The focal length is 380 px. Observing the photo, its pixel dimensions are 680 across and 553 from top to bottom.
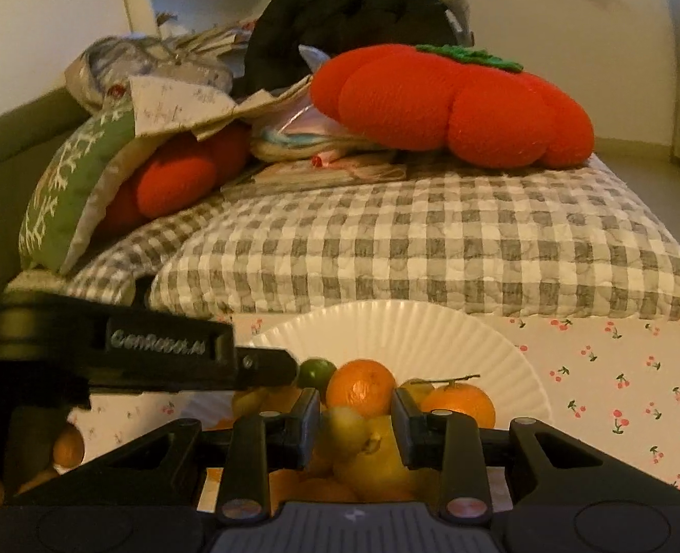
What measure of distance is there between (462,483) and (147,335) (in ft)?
0.291

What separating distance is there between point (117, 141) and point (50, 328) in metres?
0.480

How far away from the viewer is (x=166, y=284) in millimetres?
378

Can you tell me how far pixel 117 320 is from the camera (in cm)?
9.0

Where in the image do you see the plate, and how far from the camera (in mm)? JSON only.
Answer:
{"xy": [459, 329], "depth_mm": 222}

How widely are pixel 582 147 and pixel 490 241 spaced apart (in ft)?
0.662

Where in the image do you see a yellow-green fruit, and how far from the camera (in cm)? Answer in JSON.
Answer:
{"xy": [349, 424], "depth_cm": 16.7}

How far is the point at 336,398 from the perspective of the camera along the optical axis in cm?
19.6

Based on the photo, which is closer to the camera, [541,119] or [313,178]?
[541,119]

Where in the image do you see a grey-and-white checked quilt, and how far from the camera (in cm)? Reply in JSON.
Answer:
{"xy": [433, 247], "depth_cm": 29.6}

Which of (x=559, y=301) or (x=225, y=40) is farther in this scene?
(x=225, y=40)

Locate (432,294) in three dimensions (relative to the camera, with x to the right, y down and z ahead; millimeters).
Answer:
(72, 14, 292)

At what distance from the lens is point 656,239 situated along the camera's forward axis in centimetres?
23.7

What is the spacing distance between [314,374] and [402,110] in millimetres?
266

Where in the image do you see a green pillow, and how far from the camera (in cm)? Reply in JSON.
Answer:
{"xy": [69, 191], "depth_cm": 40.3}

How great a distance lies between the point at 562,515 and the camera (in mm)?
45

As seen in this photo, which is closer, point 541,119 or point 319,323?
point 319,323

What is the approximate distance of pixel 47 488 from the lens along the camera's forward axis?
48 mm

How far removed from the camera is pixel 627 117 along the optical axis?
1.468 metres

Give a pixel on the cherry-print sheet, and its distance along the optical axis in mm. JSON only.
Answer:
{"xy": [664, 386], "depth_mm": 180}

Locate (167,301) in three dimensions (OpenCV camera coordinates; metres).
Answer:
(-0.184, 0.024, 0.379)

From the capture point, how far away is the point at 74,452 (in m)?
0.103

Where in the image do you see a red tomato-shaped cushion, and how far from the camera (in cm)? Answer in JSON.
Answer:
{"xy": [454, 109], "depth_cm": 33.3}
